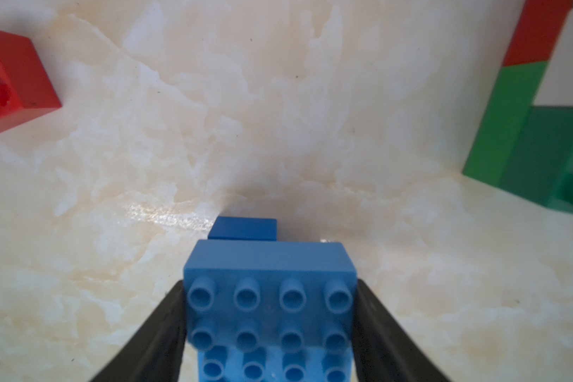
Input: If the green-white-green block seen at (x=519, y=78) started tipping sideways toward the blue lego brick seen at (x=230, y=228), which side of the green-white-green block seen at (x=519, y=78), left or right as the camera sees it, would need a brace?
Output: left
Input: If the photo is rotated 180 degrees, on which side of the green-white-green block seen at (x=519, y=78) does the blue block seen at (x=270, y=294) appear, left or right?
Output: right
